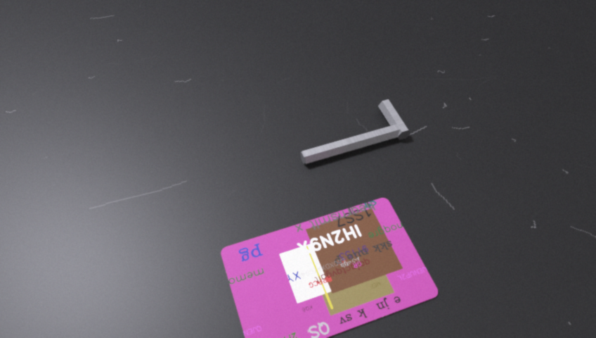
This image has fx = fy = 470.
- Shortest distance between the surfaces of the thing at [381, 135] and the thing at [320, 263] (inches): 1.2
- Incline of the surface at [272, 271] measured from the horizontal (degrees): 0
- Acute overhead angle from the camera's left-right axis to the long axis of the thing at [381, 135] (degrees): 20
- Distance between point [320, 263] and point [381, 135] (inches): 3.1
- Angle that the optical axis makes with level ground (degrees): 55
